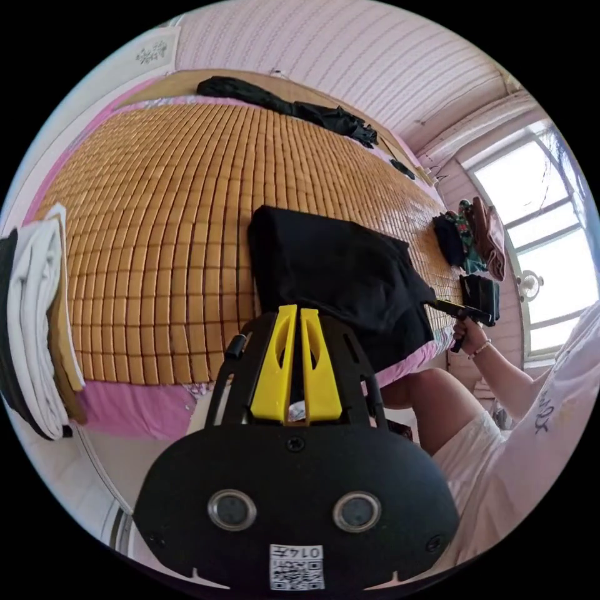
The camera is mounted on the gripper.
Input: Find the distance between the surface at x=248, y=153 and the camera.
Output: The camera is 34.4 centimetres from the surface at x=248, y=153.
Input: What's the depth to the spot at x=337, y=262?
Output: The depth is 35.1 centimetres.
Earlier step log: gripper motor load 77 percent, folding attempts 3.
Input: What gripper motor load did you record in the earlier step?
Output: 77 percent
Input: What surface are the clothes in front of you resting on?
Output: They are on a bed covered with a brown mat made of small tiles.
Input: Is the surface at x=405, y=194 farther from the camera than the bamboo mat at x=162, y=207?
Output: yep
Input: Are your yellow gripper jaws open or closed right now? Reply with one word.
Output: Closed
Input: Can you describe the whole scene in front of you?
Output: A black garment lies in the middle of a bed covered with a brown tiled mat, with more clothes around the edges. A person in a light top sits at the right near a bright window, holding a black device by its handle. Your black gripper with yellow jaws is in the foreground.
